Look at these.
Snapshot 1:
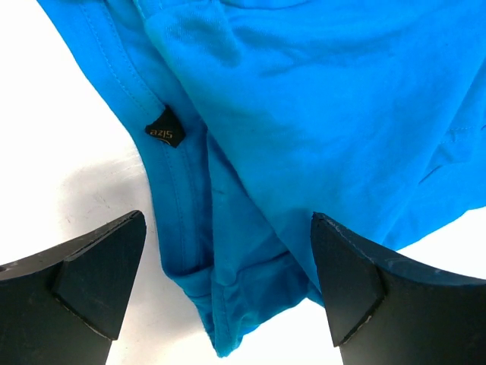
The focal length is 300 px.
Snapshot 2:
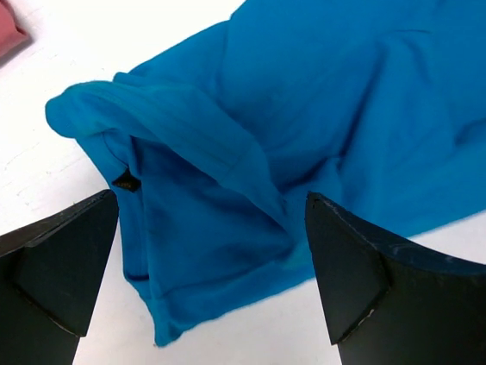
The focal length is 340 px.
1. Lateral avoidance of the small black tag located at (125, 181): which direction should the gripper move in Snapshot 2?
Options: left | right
right
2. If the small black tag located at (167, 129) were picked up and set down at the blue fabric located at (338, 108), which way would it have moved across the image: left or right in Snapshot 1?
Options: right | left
right
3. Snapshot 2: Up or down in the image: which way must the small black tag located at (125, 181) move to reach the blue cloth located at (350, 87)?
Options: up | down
up
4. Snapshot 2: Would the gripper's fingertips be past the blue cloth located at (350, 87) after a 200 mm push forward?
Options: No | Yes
Yes
